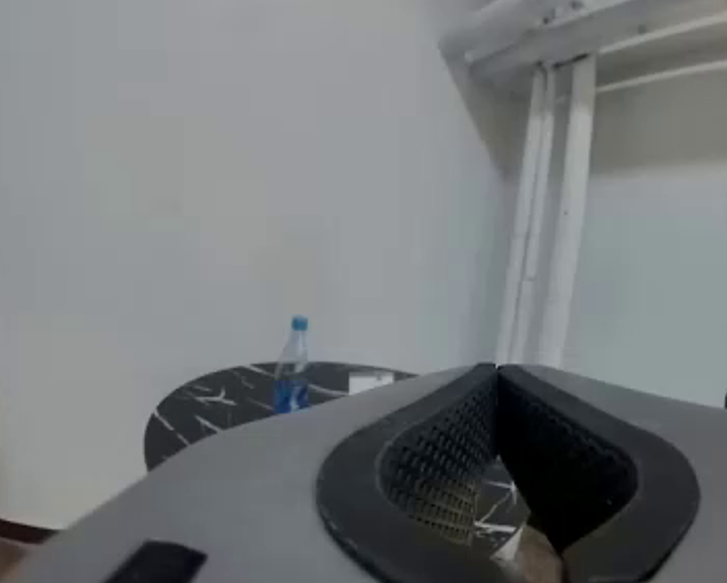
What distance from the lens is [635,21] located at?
46.0 centimetres

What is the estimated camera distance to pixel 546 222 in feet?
2.998

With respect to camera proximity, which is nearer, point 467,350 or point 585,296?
point 585,296

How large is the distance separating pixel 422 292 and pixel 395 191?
0.402m

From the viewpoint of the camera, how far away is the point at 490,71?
1.041m

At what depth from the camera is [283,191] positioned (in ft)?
3.090

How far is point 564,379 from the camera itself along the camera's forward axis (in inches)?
3.52

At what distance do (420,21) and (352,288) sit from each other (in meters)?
1.078

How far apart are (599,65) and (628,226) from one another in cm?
70.6

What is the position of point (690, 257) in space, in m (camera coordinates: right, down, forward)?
(0.964, -0.046, 0.601)

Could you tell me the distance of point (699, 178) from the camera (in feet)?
1.797

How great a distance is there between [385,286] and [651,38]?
1.355m

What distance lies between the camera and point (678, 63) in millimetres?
522

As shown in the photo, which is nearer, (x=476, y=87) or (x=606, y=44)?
(x=606, y=44)

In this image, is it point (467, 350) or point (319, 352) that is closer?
point (319, 352)

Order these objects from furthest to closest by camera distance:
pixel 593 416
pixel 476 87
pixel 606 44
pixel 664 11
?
pixel 476 87 → pixel 606 44 → pixel 664 11 → pixel 593 416

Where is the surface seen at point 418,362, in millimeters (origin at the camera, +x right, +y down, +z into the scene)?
(204, 286, 1260)

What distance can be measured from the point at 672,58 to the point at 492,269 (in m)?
1.179

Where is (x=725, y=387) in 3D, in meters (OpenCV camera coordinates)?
(0.969, 0.371, 0.513)

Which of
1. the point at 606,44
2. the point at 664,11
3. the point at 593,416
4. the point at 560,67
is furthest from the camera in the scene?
the point at 560,67

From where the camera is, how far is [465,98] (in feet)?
3.693

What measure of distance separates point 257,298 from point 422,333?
2.023 ft

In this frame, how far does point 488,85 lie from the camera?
3.812ft
